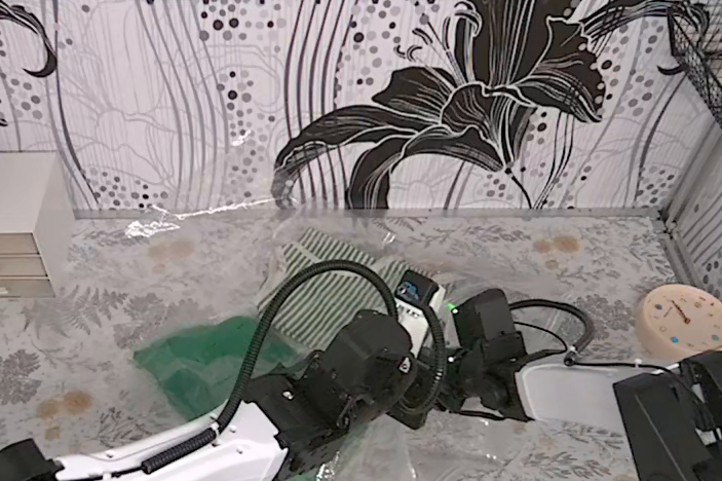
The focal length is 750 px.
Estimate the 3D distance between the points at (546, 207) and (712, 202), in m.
0.247
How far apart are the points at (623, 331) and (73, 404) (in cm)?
78.5
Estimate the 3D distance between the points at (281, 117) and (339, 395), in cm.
61.7
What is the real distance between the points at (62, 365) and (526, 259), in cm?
71.7
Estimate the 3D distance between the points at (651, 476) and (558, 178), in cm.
76.7
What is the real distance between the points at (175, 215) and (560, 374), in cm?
70.3
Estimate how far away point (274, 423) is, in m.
0.592
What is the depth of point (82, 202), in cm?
125.5
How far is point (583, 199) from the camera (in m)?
1.256
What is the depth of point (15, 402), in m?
1.016
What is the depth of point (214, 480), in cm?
54.6
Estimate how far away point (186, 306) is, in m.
1.121
